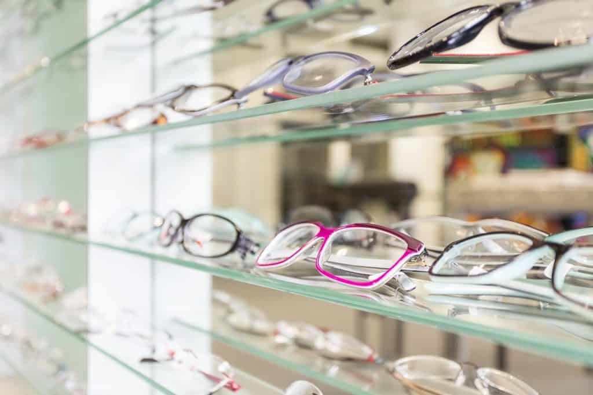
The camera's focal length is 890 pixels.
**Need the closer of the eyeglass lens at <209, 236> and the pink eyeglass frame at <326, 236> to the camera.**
The pink eyeglass frame

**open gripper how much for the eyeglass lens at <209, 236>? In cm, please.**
4.4 centimeters

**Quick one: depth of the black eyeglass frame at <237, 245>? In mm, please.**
678 millimeters

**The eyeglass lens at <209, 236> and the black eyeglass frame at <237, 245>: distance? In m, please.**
0.051 meters

